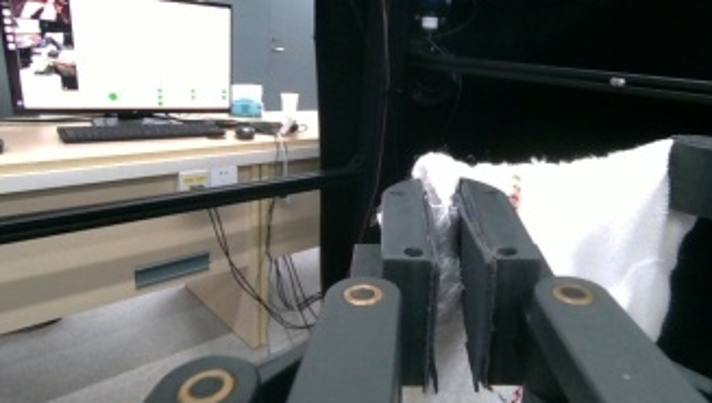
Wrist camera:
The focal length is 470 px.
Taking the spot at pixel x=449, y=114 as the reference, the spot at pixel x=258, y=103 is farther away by 0.61 m.
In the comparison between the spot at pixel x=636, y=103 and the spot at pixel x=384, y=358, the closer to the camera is the spot at pixel x=384, y=358.
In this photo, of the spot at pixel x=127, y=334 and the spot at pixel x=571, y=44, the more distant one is the spot at pixel x=127, y=334.
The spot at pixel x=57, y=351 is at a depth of 1.64 m.
